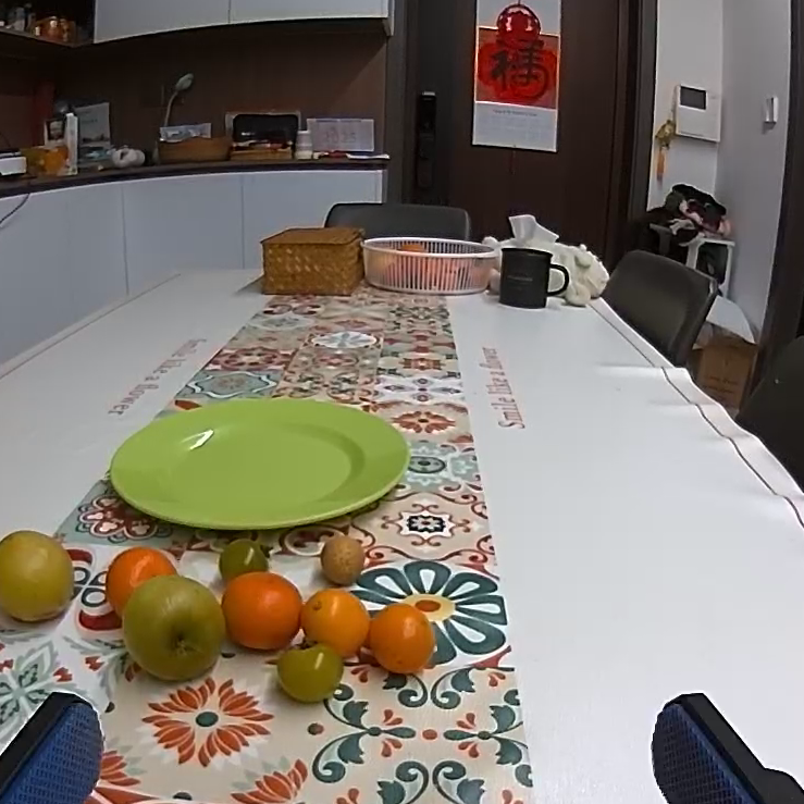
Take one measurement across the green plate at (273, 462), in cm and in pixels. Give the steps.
Physical size ≈ 21.5 cm
Edge pixels: (110, 464), (405, 464)
Size in the image = 405 - 110 = 295 px
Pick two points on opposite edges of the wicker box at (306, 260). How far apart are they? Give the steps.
Physical size ≈ 17.2 cm
Edge pixels: (262, 260), (361, 260)
Size in the image = 361 - 262 = 99 px
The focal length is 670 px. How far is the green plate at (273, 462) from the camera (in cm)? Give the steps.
Depth = focal length · physical size / size in the image = 670 · 21.5 / 295 = 48.8 cm
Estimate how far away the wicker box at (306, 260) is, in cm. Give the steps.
Depth = focal length · physical size / size in the image = 670 · 17.2 / 99 = 116.4 cm
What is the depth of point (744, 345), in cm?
193.1
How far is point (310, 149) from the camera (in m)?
2.15
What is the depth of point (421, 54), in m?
2.15
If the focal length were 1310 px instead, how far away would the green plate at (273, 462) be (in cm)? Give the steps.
Depth = focal length · physical size / size in the image = 1310 · 21.5 / 295 = 95.5 cm
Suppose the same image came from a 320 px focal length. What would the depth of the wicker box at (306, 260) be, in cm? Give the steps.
Depth = focal length · physical size / size in the image = 320 · 17.2 / 99 = 55.6 cm
